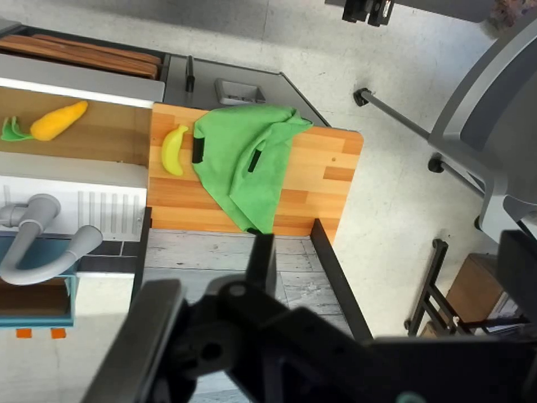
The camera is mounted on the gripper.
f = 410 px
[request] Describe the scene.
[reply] A toy kitchen with a grey faucet and a wooden work surface is seen from above, with a cloth and a toy banana on the wood. Another yellow toy with a green end lies to the left, and a grey office chair stands on the right. Dark gripper parts fill the bottom of the view.
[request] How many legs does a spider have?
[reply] A spider has eight legs.
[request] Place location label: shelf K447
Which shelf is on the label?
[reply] Shelf K447
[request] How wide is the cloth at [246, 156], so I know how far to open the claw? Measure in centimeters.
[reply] 16.9
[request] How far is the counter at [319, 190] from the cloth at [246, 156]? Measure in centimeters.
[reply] 16.6
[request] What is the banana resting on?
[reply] A wooden surface
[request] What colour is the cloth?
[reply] The cloth is green.
